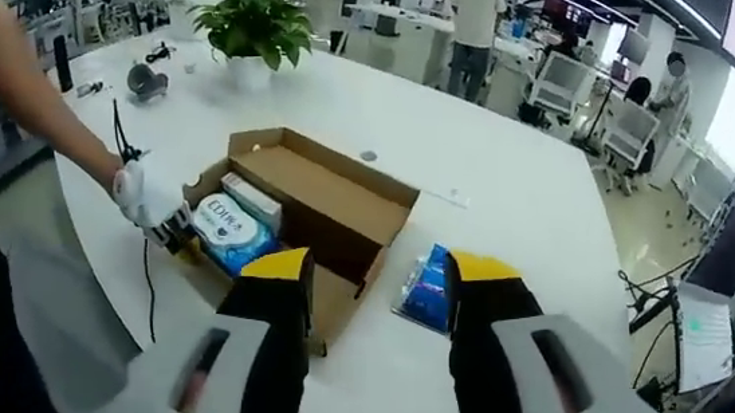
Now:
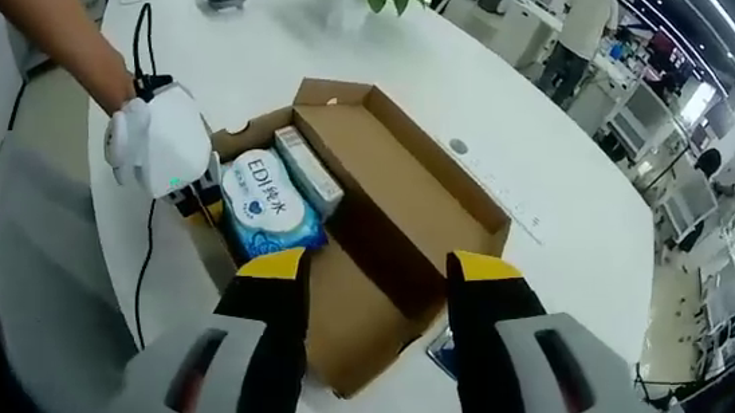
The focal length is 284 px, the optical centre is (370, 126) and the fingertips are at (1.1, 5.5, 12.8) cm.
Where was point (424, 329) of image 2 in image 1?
[369, 288]
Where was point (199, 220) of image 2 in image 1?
[184, 255]
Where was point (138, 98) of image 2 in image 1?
[130, 161]
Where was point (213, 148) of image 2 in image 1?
[184, 196]
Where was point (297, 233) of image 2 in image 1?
[257, 242]
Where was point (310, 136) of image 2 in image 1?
[246, 174]
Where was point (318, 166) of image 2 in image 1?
[258, 193]
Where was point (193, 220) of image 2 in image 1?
[180, 256]
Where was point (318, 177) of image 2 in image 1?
[260, 200]
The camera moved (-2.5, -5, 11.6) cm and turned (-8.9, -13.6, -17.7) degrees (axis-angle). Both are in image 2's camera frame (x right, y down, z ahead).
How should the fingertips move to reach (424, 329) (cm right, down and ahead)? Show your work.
Same point in image 1: (369, 288)
Lens distortion: too large to triangulate
Depth by eye ≈ 19.7 cm
Right of the camera ≈ 4.7 cm
Down from the camera ≈ 17.7 cm
Offset = (right, down, depth) - fingertips = (4.7, 17.7, 19.7) - (1.1, 5.5, 12.8) = (3.6, 12.2, 6.9) cm
If I closed now, would that point be between the fingertips? no
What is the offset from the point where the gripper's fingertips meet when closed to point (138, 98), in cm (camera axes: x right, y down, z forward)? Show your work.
Same point in image 1: (130, 161)
Lens distortion: too large to triangulate
Depth by eye ≈ 14.2 cm
Right of the camera ≈ -15.5 cm
Down from the camera ≈ -1.9 cm
Offset = (right, down, depth) - fingertips = (-15.5, -1.9, 14.2) - (1.1, 5.5, 12.8) = (-16.6, -7.4, 1.4) cm
If I closed now, would that point be between the fingertips? no
